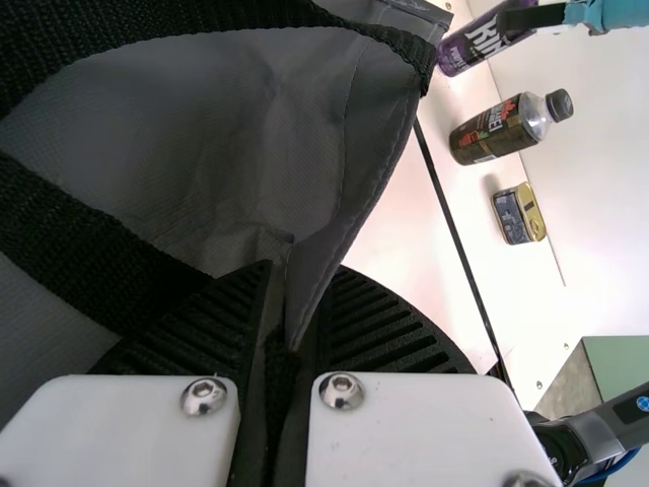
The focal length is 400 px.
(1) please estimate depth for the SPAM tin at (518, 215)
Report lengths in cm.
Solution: Maybe 64.5 cm.
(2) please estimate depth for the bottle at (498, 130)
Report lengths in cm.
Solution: Maybe 55.6 cm.
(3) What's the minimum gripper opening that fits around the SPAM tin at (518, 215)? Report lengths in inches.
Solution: I'd say 2.9 in.
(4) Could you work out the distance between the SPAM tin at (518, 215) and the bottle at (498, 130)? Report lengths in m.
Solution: About 0.163 m.
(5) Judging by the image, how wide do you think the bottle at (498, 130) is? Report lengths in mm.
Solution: About 74 mm.
